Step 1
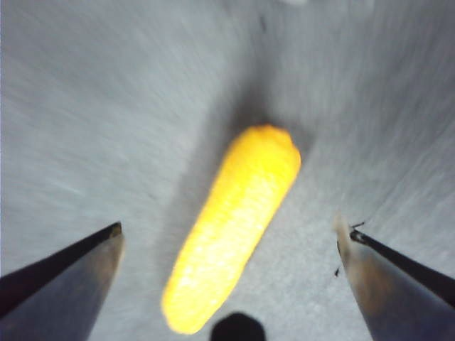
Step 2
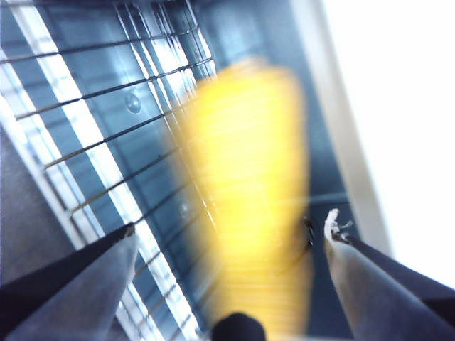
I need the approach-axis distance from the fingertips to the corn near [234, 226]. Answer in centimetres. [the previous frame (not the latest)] 3.7 cm
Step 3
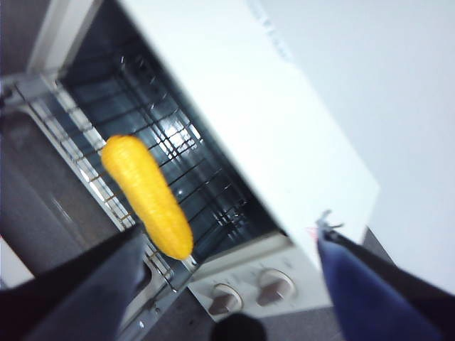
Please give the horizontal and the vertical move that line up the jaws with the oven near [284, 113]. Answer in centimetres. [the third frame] 5.4 cm right, 0.6 cm up
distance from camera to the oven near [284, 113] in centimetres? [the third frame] 33.3 cm
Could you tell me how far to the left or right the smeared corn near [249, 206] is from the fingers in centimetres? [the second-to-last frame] 1.2 cm right
